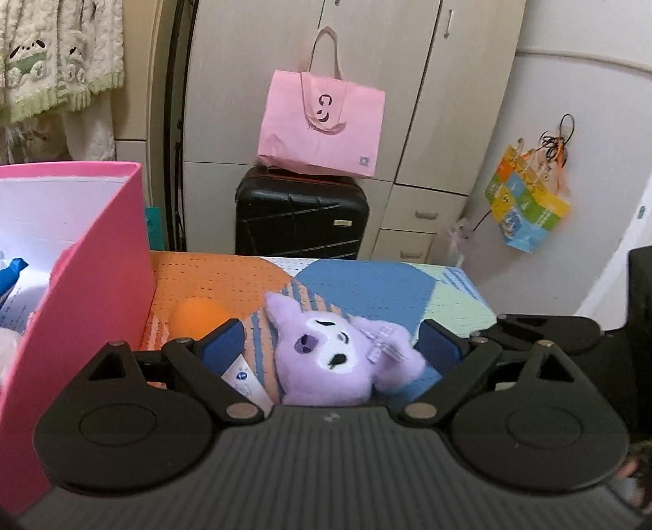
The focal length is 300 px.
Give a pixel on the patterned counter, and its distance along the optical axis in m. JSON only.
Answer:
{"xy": [387, 290], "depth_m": 0.290}

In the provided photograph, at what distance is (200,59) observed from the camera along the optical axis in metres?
0.67

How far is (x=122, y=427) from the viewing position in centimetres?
4.6

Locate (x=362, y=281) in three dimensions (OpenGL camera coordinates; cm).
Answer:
(3.2, -2.9, -29.3)

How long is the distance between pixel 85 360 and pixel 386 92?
0.93 metres

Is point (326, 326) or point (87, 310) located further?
point (326, 326)

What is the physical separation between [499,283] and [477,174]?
1.389 feet

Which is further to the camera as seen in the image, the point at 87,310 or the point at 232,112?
the point at 232,112

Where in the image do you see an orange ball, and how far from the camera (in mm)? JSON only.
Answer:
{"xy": [200, 318], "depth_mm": 169}

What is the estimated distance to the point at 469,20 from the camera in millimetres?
687

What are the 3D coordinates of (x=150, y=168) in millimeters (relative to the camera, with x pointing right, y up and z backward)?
(-638, 296, -925)

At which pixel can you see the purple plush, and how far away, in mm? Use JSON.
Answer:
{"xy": [334, 363], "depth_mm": 165}

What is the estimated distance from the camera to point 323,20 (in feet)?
2.17

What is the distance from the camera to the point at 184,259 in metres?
0.26

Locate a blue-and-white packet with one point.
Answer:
[12,281]

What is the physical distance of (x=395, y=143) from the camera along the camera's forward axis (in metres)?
0.92

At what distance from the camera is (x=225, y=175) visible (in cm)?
88.1

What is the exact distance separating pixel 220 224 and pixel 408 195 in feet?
2.17

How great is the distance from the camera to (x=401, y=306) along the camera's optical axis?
10.82 inches

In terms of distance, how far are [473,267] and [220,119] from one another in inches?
39.22

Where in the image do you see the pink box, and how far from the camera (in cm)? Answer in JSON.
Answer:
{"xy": [82, 285], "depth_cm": 9.7}

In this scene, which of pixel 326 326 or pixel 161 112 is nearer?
pixel 326 326
